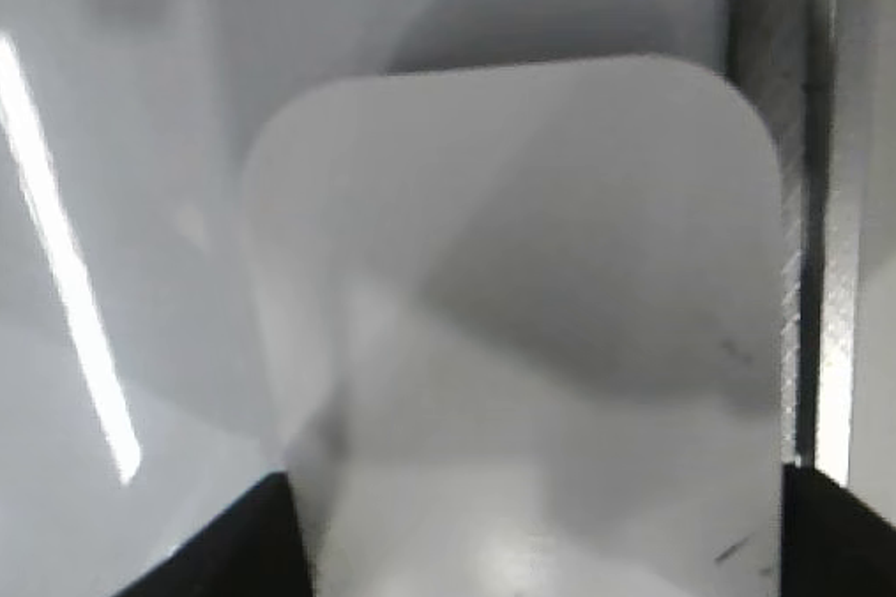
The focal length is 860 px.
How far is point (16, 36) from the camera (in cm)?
12.0
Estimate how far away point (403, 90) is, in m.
0.097
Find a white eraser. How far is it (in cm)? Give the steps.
Pixel: (527, 396)
Edge pixels: (285, 428), (782, 428)
Size in pixels = 782 − 285 = 497 px
Physical size ≈ 6.1 cm
Depth = focal length × physical size / size in pixels = 860 × 6.1 / 497 = 10.6 cm
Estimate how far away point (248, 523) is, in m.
0.100
